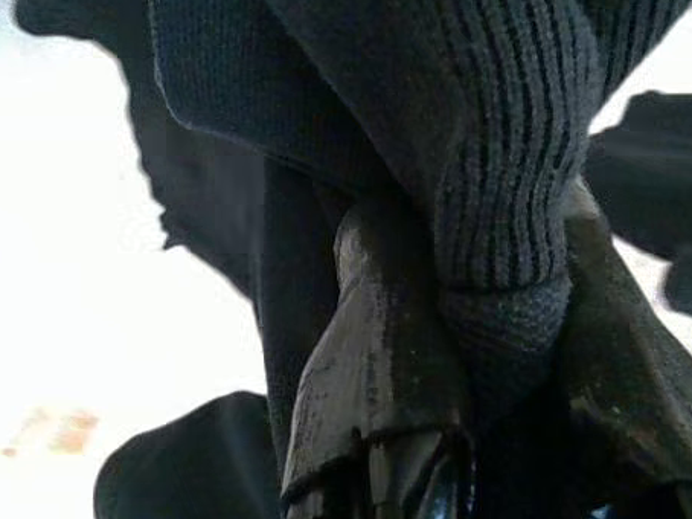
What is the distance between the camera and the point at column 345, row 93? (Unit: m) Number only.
0.067
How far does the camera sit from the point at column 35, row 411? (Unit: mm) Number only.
807
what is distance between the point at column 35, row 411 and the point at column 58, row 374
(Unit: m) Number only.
0.054
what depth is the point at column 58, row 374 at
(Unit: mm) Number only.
806
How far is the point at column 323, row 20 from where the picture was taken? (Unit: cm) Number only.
6.1
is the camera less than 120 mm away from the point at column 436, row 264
Yep
